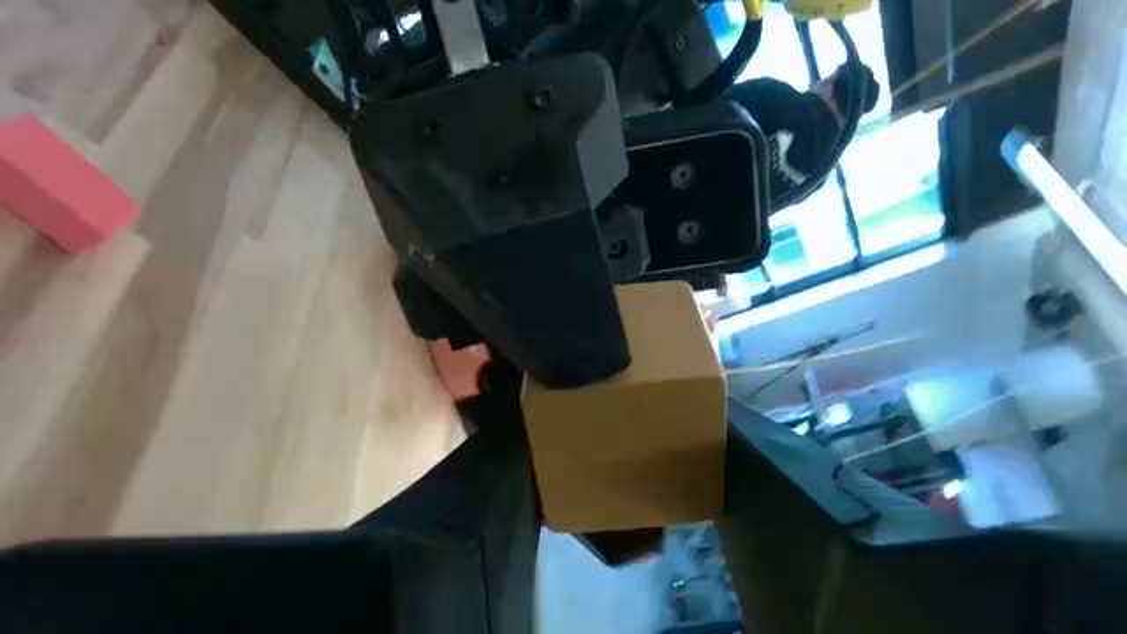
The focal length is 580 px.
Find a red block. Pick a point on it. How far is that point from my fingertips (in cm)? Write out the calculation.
Where the fingertips would meet: at (631, 417), depth ~ 10.9 cm
Red block: at (60, 194), depth ~ 26.8 cm
Forward = object depth - fingertip depth = 26.8 - 10.9 = 15.9 cm
Right of the fingertips ~ -25.3 cm
Down from the fingertips ~ -7.7 cm
Straight-line distance = sqrt(forward**2 + right**2 + down**2) = sqrt(15.9**2 + (-25.3)**2 + (-7.7)**2) = 30.9 cm
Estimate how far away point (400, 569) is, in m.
0.040
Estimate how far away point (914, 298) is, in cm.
419.3
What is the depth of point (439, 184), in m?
0.104
